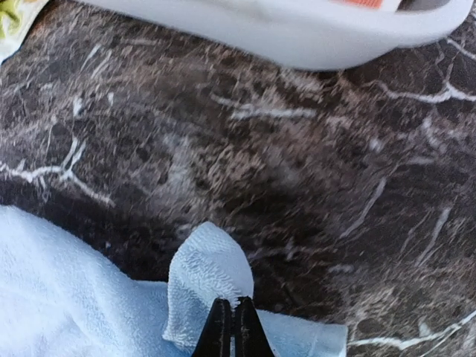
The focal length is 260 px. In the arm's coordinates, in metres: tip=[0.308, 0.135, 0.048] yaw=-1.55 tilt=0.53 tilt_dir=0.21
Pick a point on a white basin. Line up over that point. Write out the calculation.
White basin: pixel (314, 35)
Where the gripper would land: (240, 278)
Gap right in the picture ~ 0.030 m
Gap up in the picture ~ 0.096 m
Picture right, in the arm's axes = (cos(yaw), sin(yaw)) = (cos(-1.55), sin(-1.55)) = (0.021, -1.000)
Picture up, in the arm's axes = (-sin(yaw), cos(yaw)) = (1.000, 0.021)
Move = gap right * picture right + gap up * picture up = 0.030 * (0.021, -1.000) + 0.096 * (1.000, 0.021) = (0.097, -0.028) m
Target = tip + move = (0.308, 0.135) + (0.097, -0.028) = (0.405, 0.107) m
Distance to move = sqrt(0.097**2 + (-0.028)**2) = 0.101 m
Lined up already (within 0.02 m)? 0.101 >= 0.02, so no
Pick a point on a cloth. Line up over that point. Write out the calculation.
Cloth: pixel (70, 305)
Where the gripper would land: (240, 278)
Gap right in the picture ~ -0.099 m
Gap up in the picture ~ -0.022 m
Picture right, in the arm's axes = (cos(yaw), sin(yaw)) = (cos(-1.55), sin(-1.55)) = (0.021, -1.000)
Picture up, in the arm's axes = (-sin(yaw), cos(yaw)) = (1.000, 0.021)
Move = gap right * picture right + gap up * picture up = -0.099 * (0.021, -1.000) + (-0.022) * (1.000, 0.021) = (-0.024, 0.099) m
Target = tip + move = (0.308, 0.135) + (-0.024, 0.099) = (0.284, 0.234) m
Distance to move = sqrt((-0.024)**2 + 0.099**2) = 0.102 m
Lined up already (within 0.02 m)? 0.102 >= 0.02, so no
